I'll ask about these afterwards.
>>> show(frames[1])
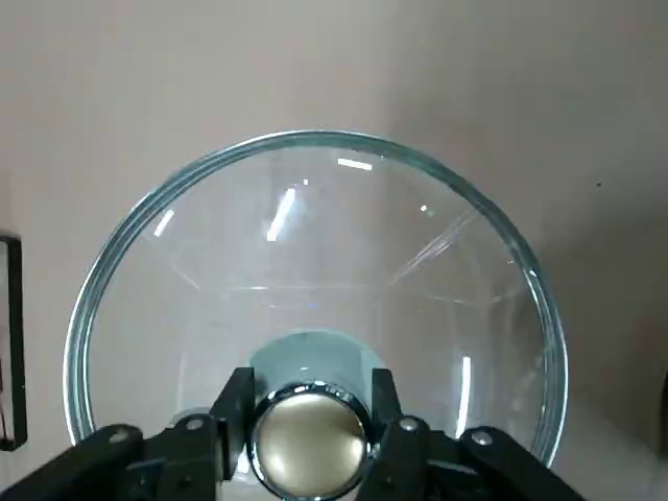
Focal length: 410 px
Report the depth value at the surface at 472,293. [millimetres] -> 355 mm
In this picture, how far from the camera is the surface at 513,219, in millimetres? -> 353 mm
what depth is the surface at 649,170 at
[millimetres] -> 337 mm
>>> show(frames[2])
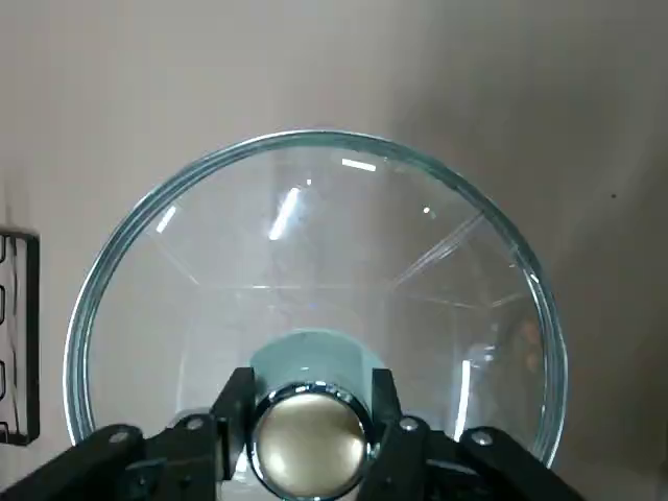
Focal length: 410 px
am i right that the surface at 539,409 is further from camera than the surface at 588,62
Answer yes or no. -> No
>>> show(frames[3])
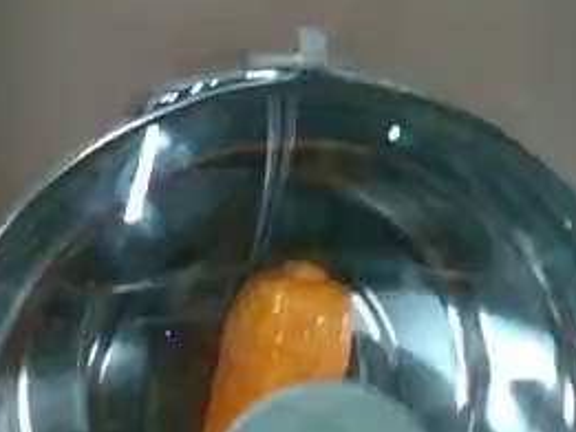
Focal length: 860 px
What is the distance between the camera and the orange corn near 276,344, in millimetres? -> 324 mm
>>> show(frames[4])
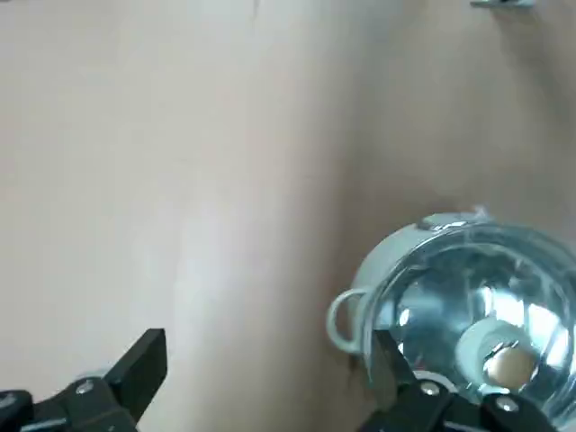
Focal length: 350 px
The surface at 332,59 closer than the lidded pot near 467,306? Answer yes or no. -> No
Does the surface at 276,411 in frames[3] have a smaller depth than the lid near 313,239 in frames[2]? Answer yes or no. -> Yes
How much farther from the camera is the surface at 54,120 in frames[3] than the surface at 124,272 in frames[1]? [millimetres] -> 87 mm
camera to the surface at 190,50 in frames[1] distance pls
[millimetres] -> 351 mm
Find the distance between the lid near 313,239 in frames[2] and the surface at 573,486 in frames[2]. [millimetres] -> 352 mm
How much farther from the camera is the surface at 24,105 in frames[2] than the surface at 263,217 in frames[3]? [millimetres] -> 52 mm
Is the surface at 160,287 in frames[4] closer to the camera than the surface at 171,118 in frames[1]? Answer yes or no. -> No
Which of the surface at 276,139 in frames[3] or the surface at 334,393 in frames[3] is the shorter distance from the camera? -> The surface at 334,393 in frames[3]
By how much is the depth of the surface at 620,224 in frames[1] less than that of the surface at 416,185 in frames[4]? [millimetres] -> 135 mm
